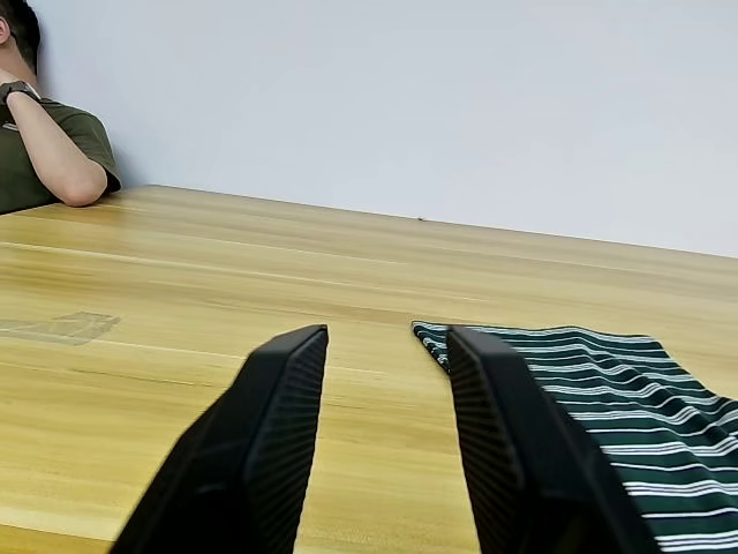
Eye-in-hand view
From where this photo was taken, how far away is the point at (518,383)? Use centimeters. 6.6 cm.
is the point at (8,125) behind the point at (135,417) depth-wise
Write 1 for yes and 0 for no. 1
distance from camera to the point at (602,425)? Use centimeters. 27.1 cm.
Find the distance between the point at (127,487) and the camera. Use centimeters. 19.2 cm.
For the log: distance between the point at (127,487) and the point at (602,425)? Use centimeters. 32.3 cm.
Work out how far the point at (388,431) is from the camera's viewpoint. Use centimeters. 25.1 cm.
